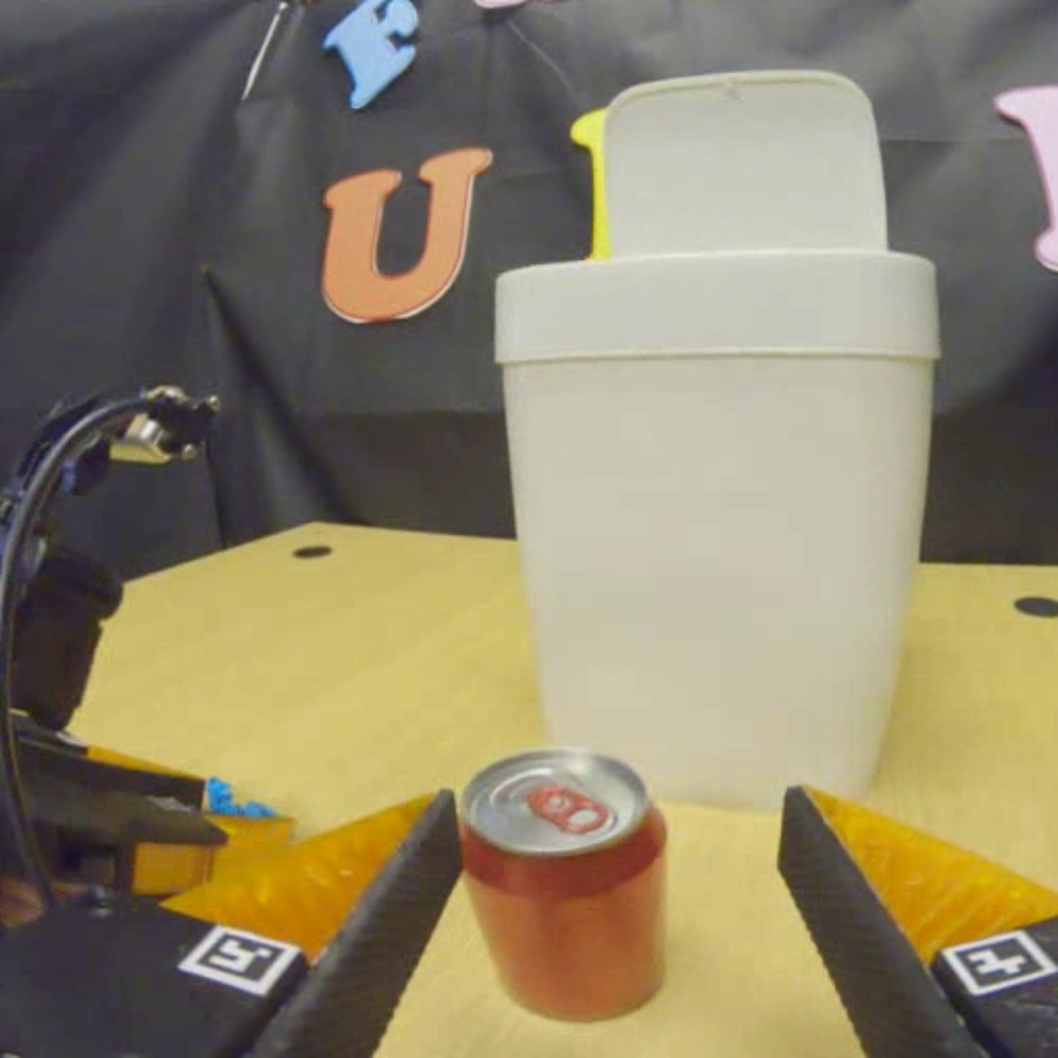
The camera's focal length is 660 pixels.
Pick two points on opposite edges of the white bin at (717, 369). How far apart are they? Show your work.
Physical size ≈ 17.9 cm
Edges: (509, 429), (926, 470)
Size in pixels = √((926 − 509)² + (470 − 429)²) = 419 px
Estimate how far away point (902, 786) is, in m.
0.320
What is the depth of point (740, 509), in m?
0.266
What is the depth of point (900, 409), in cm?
23.9
